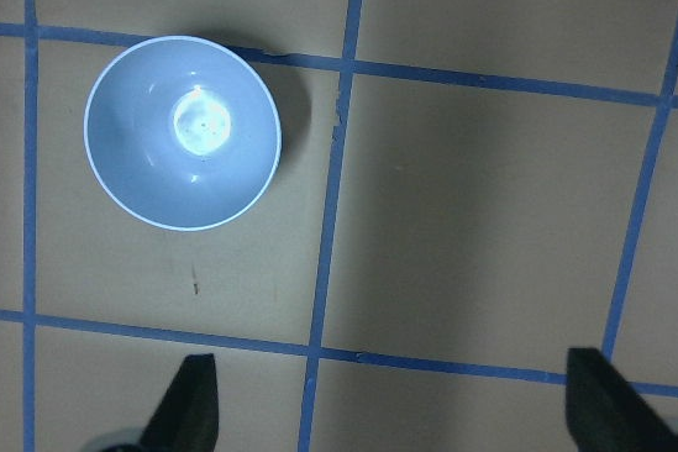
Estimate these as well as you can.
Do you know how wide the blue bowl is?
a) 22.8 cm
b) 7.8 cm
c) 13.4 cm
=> c
